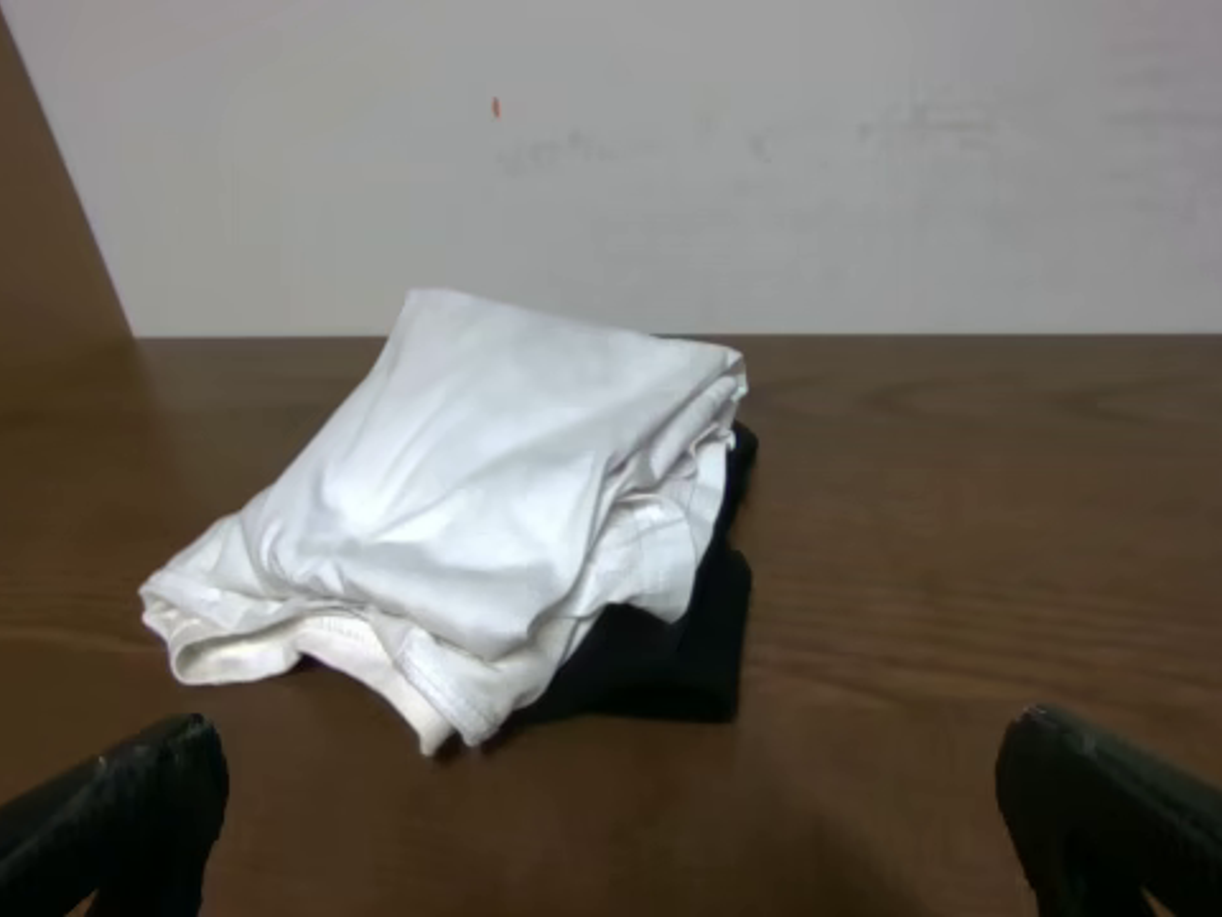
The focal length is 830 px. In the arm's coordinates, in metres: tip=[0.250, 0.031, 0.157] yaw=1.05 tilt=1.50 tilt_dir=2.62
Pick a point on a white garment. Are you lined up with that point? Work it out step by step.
White garment: at (492, 505)
Spot straight below the gripper: below the image
Error right in the image ≈ -0.049 m
Error up in the image ≈ 0.188 m
Image right, in the arm's axes = (cos(yaw), sin(yaw)) = (cos(1.05), sin(1.05)) = (0.498, 0.867)
Image up, in the arm's axes = (-sin(yaw), cos(yaw)) = (-0.867, 0.498)
Move = error right * image right + error up * image up = -0.049 * (0.498, 0.867) + 0.188 * (-0.867, 0.498) = (-0.187, 0.051) m
Target = tip + move = (0.250, 0.031) + (-0.187, 0.051) = (0.063, 0.082) m
Length of the move = sqrt((-0.187)^2 + 0.051^2) = 0.194 m
Lined up (within 0.02 m)? 0.194 >= 0.02, so no
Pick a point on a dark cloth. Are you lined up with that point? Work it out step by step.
Dark cloth: at (650, 671)
Spot straight below the gripper: below the image
Error right in the image ≈ 0.007 m
Error up in the image ≈ 0.152 m
Image right, in the arm's axes = (cos(yaw), sin(yaw)) = (cos(1.05), sin(1.05)) = (0.498, 0.867)
Image up, in the arm's axes = (-sin(yaw), cos(yaw)) = (-0.867, 0.498)
Move = error right * image right + error up * image up = 0.007 * (0.498, 0.867) + 0.152 * (-0.867, 0.498) = (-0.128, 0.082) m
Target = tip + move = (0.250, 0.031) + (-0.128, 0.082) = (0.122, 0.113) m
Length of the move = sqrt((-0.128)^2 + 0.082^2) = 0.152 m
Lined up (within 0.02 m)? 0.152 >= 0.02, so no
